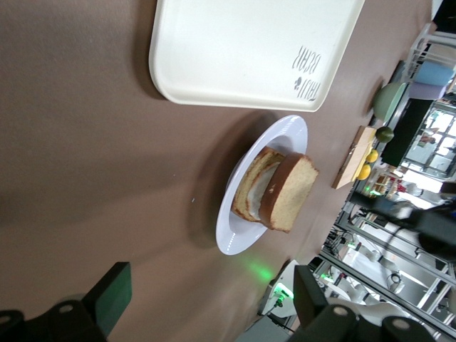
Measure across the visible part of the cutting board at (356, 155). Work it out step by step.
Real size: about 24.1 cm
Edges: (342, 186), (370, 128)
Apparent size = sqrt((370 - 342)^2 + (186 - 128)^2) = 64 px
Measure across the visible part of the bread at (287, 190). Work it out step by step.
Real size: about 10.4 cm
Edges: (269, 228), (304, 155)
Apparent size = sqrt((304 - 269)^2 + (228 - 155)^2) = 81 px
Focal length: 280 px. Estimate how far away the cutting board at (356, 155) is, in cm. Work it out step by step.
Distance = focal length * real size / apparent size = 280 * 24.1 / 64 = 105.4 cm
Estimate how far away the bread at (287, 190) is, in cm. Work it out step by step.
Distance = focal length * real size / apparent size = 280 * 10.4 / 81 = 36.0 cm
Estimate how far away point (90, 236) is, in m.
0.226
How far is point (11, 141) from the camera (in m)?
0.153
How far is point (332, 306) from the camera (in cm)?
10.8
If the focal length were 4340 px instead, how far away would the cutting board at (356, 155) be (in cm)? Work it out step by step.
Distance = focal length * real size / apparent size = 4340 * 24.1 / 64 = 1634.3 cm
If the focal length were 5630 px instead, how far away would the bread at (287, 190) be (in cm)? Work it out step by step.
Distance = focal length * real size / apparent size = 5630 * 10.4 / 81 = 722.9 cm
